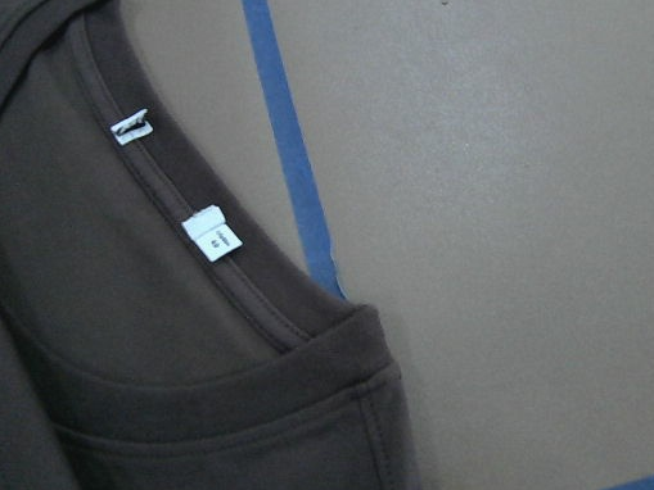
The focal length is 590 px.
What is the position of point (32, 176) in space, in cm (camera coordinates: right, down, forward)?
(-10.7, -2.5, 21.7)

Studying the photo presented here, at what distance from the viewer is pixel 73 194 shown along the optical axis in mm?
213

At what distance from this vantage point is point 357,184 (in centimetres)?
20.9

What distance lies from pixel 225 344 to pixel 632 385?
0.125 meters

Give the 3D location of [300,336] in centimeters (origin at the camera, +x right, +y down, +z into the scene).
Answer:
(-0.8, 2.9, 18.8)

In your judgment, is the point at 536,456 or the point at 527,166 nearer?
the point at 536,456

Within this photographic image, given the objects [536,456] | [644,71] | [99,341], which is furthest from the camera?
[644,71]

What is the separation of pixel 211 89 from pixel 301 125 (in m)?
0.039

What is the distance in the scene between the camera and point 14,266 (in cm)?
20.5

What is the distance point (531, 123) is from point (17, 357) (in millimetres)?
191

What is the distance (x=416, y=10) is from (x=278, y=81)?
63 millimetres

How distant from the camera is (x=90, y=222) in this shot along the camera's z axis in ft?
0.685

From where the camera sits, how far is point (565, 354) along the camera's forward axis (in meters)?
0.183

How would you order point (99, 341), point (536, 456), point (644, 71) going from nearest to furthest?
point (536, 456), point (99, 341), point (644, 71)

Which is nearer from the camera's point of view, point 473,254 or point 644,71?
point 473,254

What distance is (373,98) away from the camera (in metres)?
0.221

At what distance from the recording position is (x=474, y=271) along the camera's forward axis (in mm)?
195

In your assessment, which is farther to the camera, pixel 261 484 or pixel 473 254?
pixel 473 254

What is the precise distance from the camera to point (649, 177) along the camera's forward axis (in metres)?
0.202

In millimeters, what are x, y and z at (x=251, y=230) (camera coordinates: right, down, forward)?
(-26, -5, 204)

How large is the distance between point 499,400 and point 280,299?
0.244 feet

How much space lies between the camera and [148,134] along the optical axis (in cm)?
22.0
